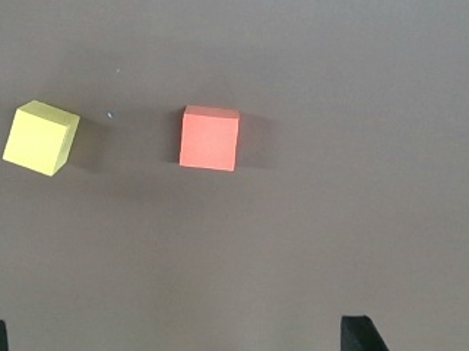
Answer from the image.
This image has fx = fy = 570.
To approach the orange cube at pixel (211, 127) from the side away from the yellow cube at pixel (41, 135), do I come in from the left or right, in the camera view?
right
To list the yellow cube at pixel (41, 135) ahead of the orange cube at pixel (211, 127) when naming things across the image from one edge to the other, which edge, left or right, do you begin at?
left
